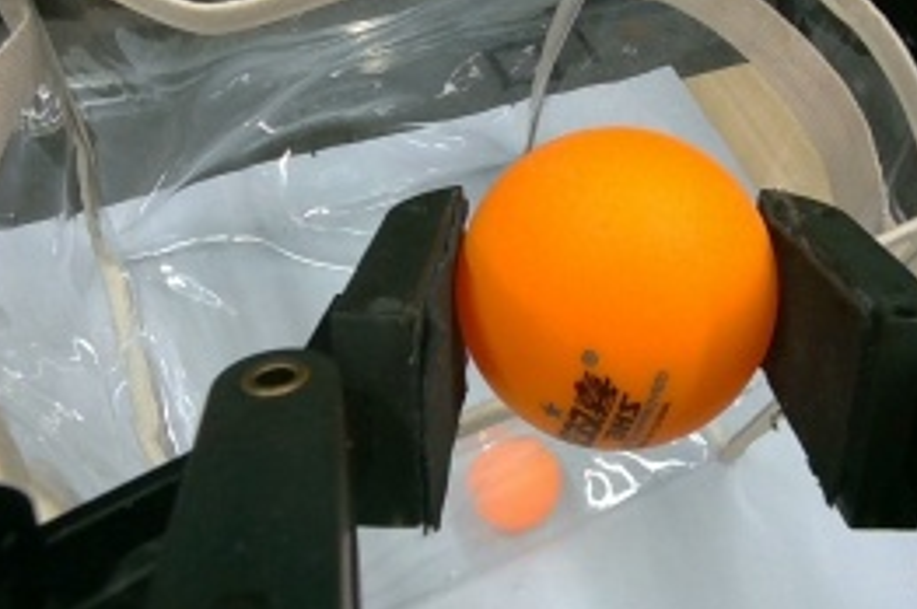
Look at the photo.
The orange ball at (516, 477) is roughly forty millimetres across.
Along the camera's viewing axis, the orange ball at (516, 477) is three hundred twenty-nine millimetres out.
